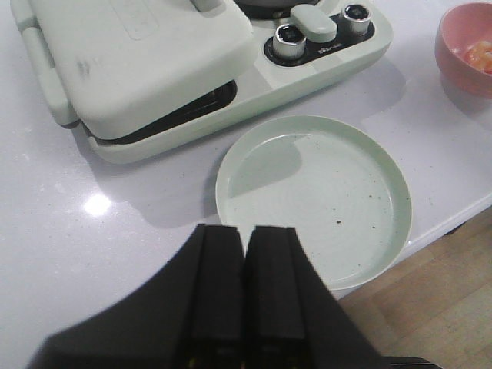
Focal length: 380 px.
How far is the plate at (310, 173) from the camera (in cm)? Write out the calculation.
Physical size ≈ 18.5 cm
Edge pixels: (228, 150), (406, 241)
Size in the image = √((406 - 228)² + (241 - 150)²) = 200 px
Depth = focal length × physical size / size in the image = 380 × 18.5 / 200 = 35.1 cm
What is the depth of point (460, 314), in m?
1.096
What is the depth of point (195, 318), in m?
0.076
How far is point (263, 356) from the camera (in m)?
0.071
